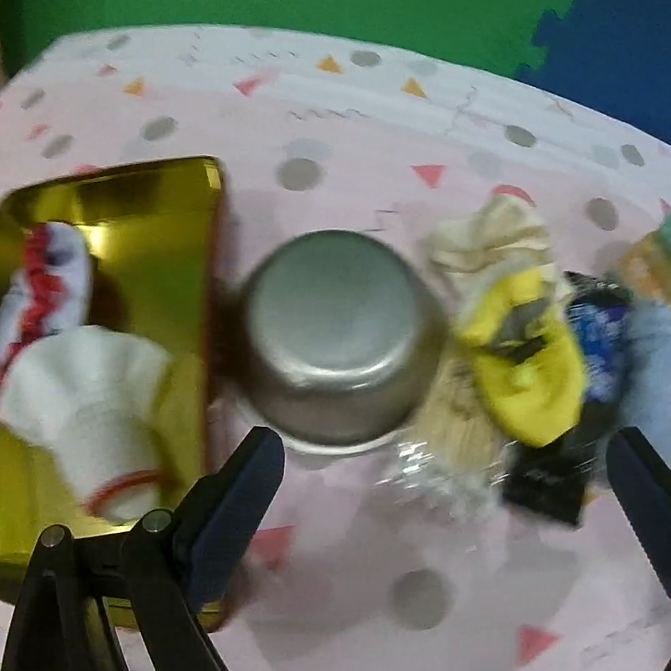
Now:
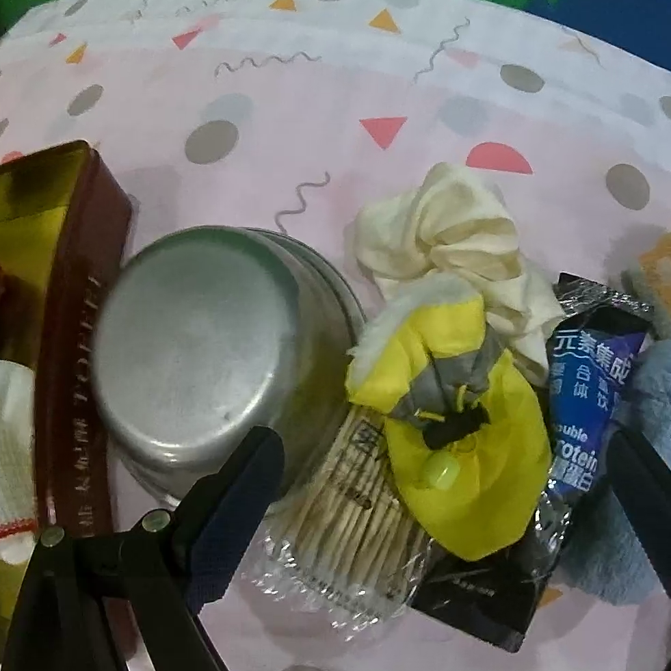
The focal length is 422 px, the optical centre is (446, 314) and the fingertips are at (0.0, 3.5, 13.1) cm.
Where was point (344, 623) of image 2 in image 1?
[456, 511]
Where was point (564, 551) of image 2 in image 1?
[599, 449]
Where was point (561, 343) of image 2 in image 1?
[574, 312]
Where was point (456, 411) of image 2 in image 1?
[530, 338]
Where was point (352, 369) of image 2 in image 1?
[455, 320]
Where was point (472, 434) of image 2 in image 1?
[541, 351]
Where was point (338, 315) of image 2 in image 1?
[430, 296]
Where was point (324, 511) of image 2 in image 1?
[439, 423]
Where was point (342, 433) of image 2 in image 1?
[443, 371]
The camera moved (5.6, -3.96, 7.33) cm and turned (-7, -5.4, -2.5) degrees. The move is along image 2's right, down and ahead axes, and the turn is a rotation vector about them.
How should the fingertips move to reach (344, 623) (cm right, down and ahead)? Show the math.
Match in image 1: (456, 511)
Lens distortion: too large to triangulate
Depth ≈ 11.9 cm
Right of the camera ≈ -3.7 cm
Down from the camera ≈ 11.2 cm
From the fingertips = (right, down, depth) - fingertips = (-3.7, 11.2, 11.9) - (0.0, 3.5, 13.1) = (-3.7, 7.7, -1.2) cm
Between the fingers? no
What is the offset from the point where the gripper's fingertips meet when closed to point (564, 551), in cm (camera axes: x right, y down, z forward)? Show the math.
Match in image 1: (599, 449)
Lens distortion: too large to triangulate
Depth ≈ 13.8 cm
Right of the camera ≈ 4.5 cm
Down from the camera ≈ 9.0 cm
From the fingertips = (right, down, depth) - fingertips = (4.5, 9.0, 13.8) - (0.0, 3.5, 13.1) = (4.5, 5.5, 0.7) cm
Between the fingers? no
